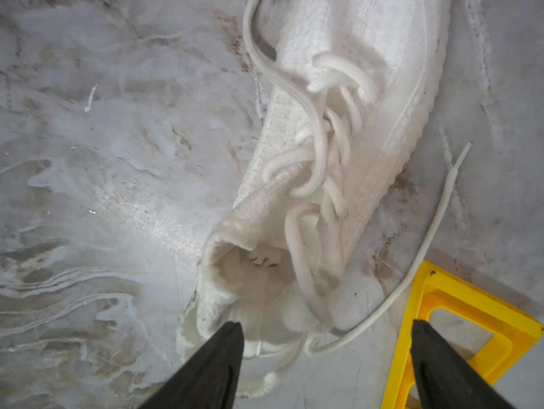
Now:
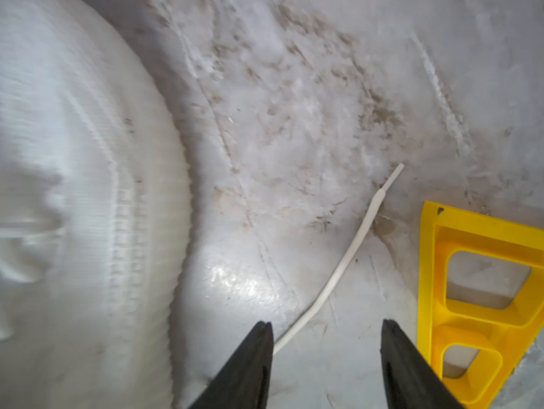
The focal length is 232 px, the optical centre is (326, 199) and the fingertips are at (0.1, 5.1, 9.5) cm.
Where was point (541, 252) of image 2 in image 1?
[503, 324]
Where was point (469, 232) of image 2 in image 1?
[452, 295]
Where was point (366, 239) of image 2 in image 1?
[367, 278]
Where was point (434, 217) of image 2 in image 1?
[426, 276]
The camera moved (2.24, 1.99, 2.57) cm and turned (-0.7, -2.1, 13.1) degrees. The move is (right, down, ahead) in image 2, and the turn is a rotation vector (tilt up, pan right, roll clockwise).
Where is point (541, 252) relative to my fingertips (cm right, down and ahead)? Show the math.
In image 1: (503, 324)
Lens distortion: small, but non-square pixels can throw off triangulation
Estimated depth ≈ 13.3 cm
Right of the camera = (x - centre x) * depth / focal length = (541 - 326) * 13.3 / 232 = 12.3 cm
Down from the camera = (y - centre y) * depth / focal length = (252 - 199) * 13.3 / 232 = 3.0 cm
From the fingertips = (right, down, depth) - fingertips = (12.3, 3.0, 13.3) - (0.1, 5.1, 9.5) = (12.2, -2.1, 3.8) cm
Is that point where the fingertips would close? no
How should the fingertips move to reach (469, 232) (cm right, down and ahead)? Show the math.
In image 1: (452, 295)
Lens distortion: small, but non-square pixels can throw off triangulation
Estimated depth ≈ 12.9 cm
Right of the camera = (x - centre x) * depth / focal length = (469 - 326) * 12.9 / 232 = 8.0 cm
Down from the camera = (y - centre y) * depth / focal length = (232 - 199) * 12.9 / 232 = 1.8 cm
From the fingertips = (right, down, depth) - fingertips = (8.0, 1.8, 12.9) - (0.1, 5.1, 9.5) = (7.9, -3.3, 3.4) cm
Is that point where the fingertips would close? no
